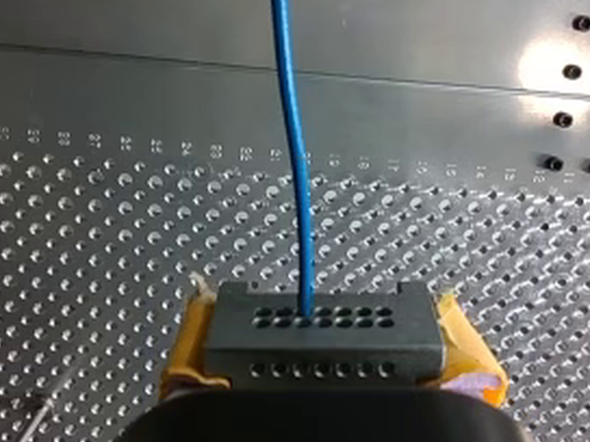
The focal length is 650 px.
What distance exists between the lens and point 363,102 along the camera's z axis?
1.402 feet

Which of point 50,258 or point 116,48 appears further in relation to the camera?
point 50,258

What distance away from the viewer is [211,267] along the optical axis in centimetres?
46.4

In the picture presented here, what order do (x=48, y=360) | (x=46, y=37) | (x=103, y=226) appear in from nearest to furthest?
(x=46, y=37), (x=103, y=226), (x=48, y=360)

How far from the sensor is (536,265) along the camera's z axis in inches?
18.09

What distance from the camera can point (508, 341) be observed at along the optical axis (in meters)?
0.48

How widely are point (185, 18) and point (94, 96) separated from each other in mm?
79

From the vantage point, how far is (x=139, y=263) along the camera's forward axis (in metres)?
0.46

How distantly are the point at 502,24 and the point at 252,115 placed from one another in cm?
16.9

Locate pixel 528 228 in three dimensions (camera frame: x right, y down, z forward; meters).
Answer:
(0.163, 0.005, 0.451)

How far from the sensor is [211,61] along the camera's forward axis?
421 mm

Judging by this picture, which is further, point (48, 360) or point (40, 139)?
point (48, 360)

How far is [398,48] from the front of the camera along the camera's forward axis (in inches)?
16.42

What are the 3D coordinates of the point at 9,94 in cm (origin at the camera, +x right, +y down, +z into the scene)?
(-18.4, -8.2, 43.1)

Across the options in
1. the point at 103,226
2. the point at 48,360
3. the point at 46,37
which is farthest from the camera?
the point at 48,360

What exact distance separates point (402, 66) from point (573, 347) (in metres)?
0.24

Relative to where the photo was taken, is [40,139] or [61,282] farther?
[61,282]

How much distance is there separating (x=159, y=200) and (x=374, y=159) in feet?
0.49

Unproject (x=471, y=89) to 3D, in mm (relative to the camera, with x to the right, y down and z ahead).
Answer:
(115, -86, 424)

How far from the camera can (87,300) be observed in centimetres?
47.4

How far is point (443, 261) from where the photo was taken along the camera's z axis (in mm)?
460

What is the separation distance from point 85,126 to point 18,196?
0.07 m

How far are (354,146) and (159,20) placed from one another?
14.8 cm
